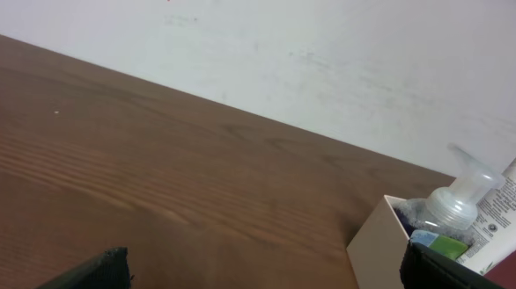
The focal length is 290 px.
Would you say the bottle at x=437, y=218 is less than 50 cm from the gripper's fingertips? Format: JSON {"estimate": true}
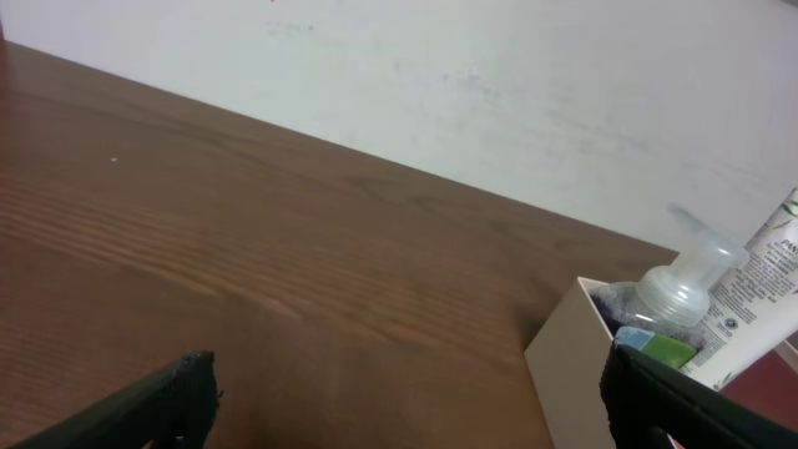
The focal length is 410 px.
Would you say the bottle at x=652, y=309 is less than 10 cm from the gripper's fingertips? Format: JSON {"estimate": false}
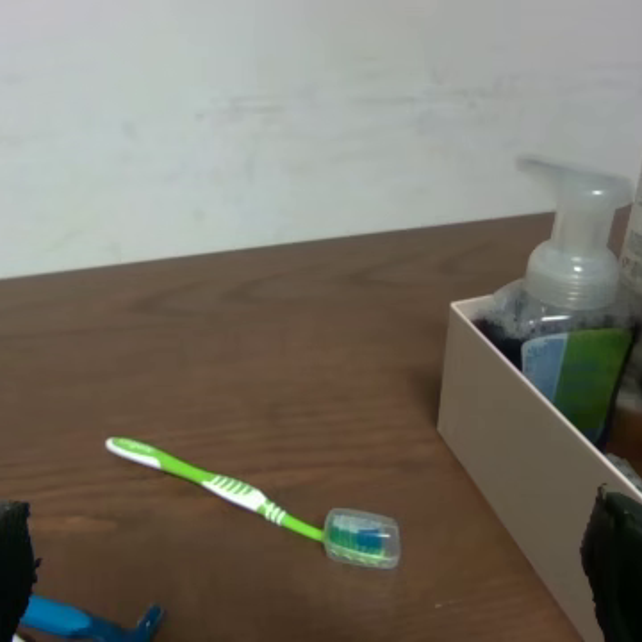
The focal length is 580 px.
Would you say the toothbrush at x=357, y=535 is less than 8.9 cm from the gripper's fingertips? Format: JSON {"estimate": false}
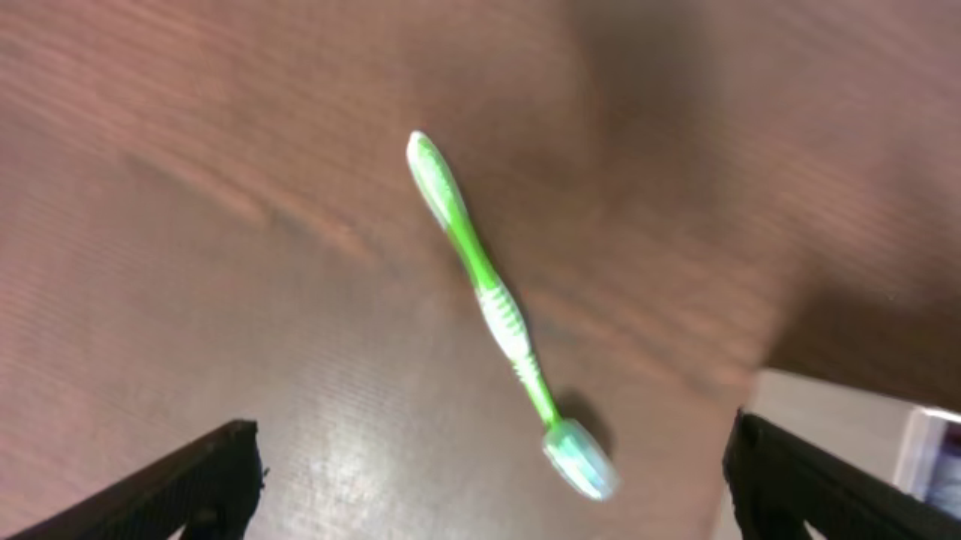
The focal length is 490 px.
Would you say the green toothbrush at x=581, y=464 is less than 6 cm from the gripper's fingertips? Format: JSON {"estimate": false}
